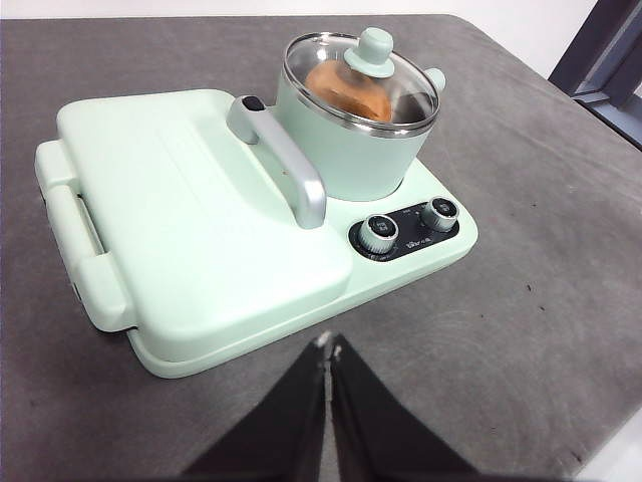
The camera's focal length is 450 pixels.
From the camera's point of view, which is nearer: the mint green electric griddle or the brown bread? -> The mint green electric griddle.
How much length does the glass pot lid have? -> Roughly 6.1 inches.
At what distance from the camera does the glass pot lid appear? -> Roughly 16.8 inches.
